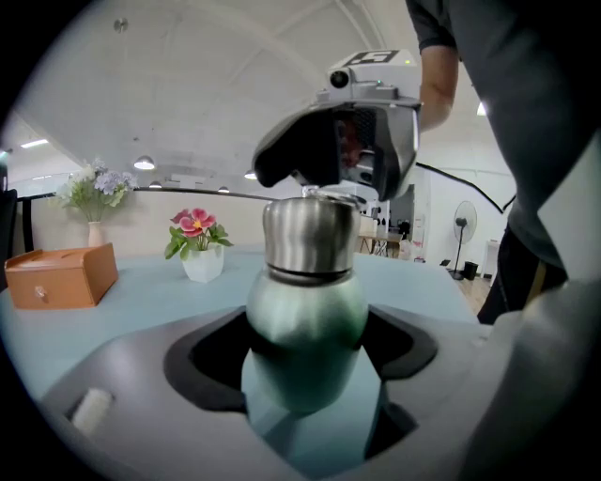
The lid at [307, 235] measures 5.4 centimetres across.
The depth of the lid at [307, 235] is 7.1 centimetres.
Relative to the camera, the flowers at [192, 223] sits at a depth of 22.6 centimetres.
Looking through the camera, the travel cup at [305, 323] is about 7.0 centimetres away.
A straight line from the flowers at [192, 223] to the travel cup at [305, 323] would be 26.9 centimetres long.
